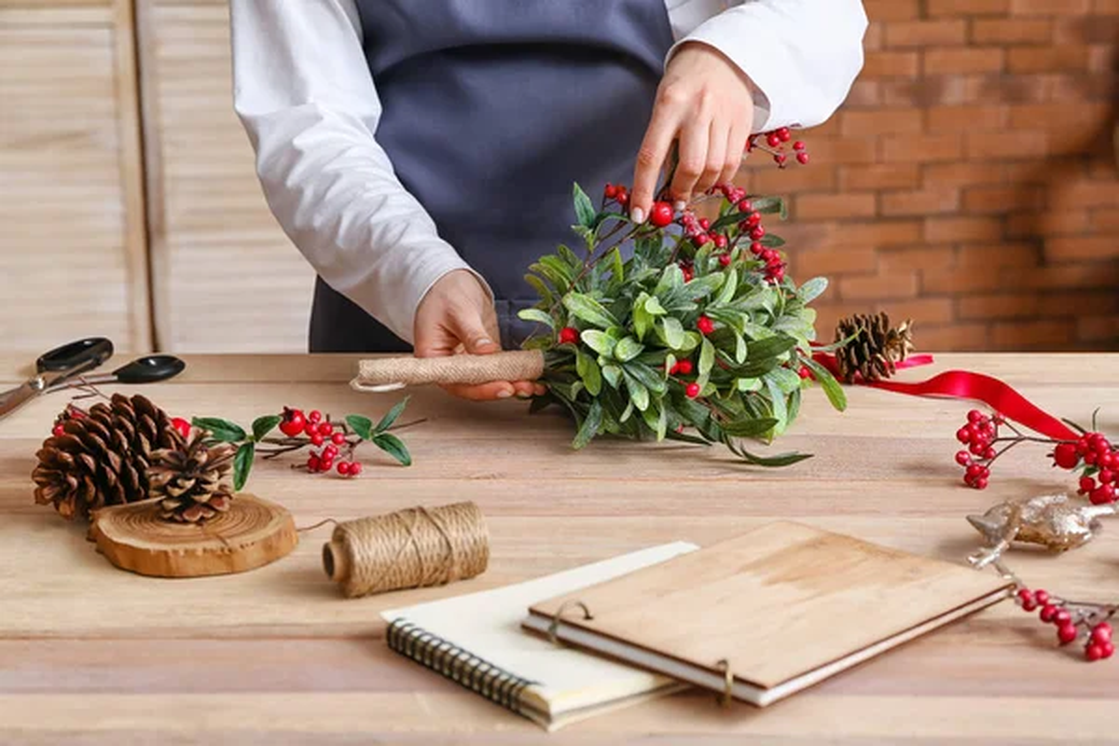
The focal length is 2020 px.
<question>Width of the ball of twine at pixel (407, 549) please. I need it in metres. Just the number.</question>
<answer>0.041</answer>
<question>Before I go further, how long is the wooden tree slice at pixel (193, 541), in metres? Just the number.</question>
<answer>0.113</answer>
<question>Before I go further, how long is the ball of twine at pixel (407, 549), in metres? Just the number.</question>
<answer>0.090</answer>
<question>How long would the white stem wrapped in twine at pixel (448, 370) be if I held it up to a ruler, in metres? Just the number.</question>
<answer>0.129</answer>
